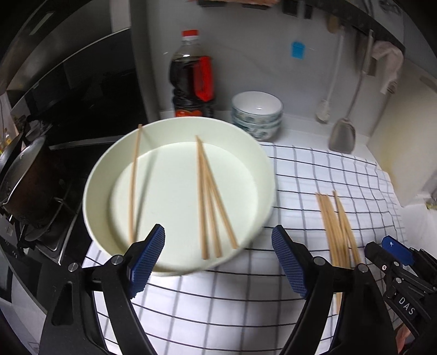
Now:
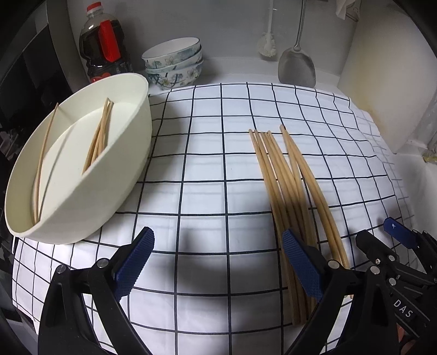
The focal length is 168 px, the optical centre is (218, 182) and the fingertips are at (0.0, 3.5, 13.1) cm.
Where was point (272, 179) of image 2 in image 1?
[330, 230]
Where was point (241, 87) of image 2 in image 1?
[307, 152]
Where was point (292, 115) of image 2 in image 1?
[339, 180]
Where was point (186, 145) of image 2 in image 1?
[276, 200]
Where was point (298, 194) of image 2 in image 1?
[342, 240]
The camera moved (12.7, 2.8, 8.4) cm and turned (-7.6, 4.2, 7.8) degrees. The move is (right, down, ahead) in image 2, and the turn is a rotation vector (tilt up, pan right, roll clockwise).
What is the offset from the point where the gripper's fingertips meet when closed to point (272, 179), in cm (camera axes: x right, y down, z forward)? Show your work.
Match in image 1: (330, 230)
Lens distortion: too large to triangulate
Estimated depth ~ 18.1 cm
Right of the camera ~ 6.0 cm
Down from the camera ~ -0.3 cm
Offset = (right, down, depth) - fingertips = (6.0, -0.3, 18.1) - (0.0, 3.5, 13.1) = (6.0, -3.8, 5.0) cm
Between the fingers? no
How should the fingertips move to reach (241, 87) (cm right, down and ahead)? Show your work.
Match in image 1: (307, 152)
Lens distortion: too large to triangulate
Estimated depth ~ 26.0 cm
Right of the camera ~ 3.9 cm
Down from the camera ~ -16.7 cm
Offset = (right, down, depth) - fingertips = (3.9, -16.7, 26.0) - (0.0, 3.5, 13.1) = (3.9, -20.2, 12.9) cm
Between the fingers? no
